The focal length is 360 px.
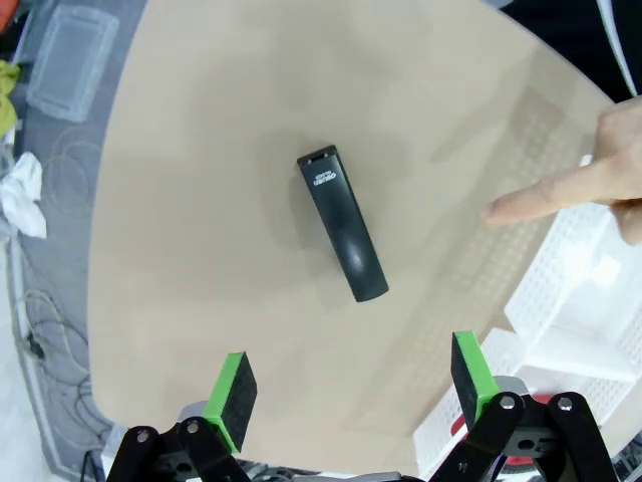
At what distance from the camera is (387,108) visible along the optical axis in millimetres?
273

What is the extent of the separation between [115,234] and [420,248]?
0.921 ft

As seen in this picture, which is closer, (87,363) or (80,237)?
(80,237)

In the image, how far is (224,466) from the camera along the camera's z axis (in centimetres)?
8.0

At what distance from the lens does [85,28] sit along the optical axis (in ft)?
3.01

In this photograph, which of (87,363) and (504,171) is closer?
(504,171)

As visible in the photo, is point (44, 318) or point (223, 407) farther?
point (44, 318)

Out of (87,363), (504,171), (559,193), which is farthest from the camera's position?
(87,363)

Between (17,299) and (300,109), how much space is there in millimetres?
1833

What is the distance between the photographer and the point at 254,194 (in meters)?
0.29

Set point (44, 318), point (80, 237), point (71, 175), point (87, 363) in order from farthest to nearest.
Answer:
point (87, 363), point (44, 318), point (80, 237), point (71, 175)

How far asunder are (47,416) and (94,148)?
5.879 feet

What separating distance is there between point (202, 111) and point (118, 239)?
0.463 ft

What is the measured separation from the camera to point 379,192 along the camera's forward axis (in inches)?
11.82

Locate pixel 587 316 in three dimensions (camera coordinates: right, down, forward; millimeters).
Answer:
(348, 91, 383)

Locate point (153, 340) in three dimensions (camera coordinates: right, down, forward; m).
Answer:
(-0.177, 0.099, 0.349)

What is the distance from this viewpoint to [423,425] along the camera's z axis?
1.384 ft

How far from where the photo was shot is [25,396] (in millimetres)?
1510

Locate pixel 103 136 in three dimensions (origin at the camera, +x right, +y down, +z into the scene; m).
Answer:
(-0.772, -0.394, 1.089)

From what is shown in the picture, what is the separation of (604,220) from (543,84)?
0.437 ft

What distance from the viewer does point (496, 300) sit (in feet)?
1.17

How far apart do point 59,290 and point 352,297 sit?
1.55 m

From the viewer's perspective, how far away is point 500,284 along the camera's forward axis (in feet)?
1.14
